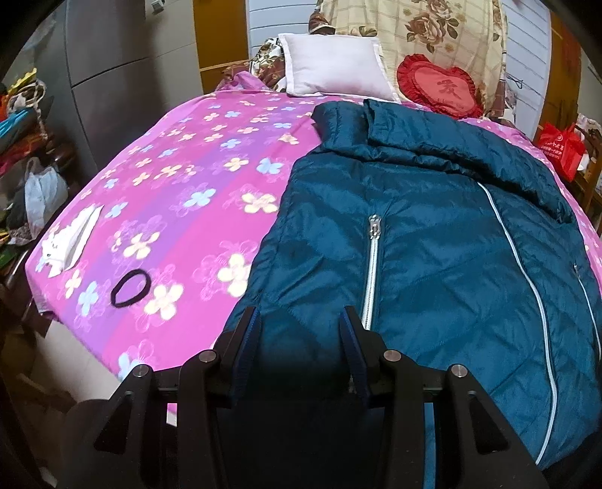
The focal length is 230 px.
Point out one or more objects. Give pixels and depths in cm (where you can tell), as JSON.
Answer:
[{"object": "white pillow", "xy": [335, 67], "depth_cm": 60.9}, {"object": "white packet", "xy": [71, 240]}, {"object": "black hair tie", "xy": [129, 287]}, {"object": "dark teal quilted jacket", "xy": [432, 233], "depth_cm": 18.2}, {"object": "red heart cushion", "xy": [440, 84], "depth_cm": 69.3}, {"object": "pink flowered bed sheet", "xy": [195, 176], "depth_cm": 30.0}]

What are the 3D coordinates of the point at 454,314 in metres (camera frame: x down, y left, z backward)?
(0.041, -0.103, -0.127)

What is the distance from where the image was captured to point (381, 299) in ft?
0.470

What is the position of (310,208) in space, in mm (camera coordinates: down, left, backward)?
(-38, -8, -199)

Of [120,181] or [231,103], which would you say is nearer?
[120,181]

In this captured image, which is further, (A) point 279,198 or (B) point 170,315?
(A) point 279,198

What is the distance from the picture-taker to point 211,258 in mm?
201

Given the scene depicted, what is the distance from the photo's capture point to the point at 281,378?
4.43 inches

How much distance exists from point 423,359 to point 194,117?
2.250 feet

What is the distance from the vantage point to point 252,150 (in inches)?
13.67

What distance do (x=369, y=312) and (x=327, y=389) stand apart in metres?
0.055

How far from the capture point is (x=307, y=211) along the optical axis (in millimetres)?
196

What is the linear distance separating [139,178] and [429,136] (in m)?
0.467

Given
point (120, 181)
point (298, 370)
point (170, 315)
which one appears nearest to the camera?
point (298, 370)

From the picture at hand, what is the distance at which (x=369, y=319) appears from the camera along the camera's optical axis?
133 millimetres

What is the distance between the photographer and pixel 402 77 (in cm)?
74.8

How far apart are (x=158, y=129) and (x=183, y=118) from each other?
0.263 feet

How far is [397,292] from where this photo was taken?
0.146m
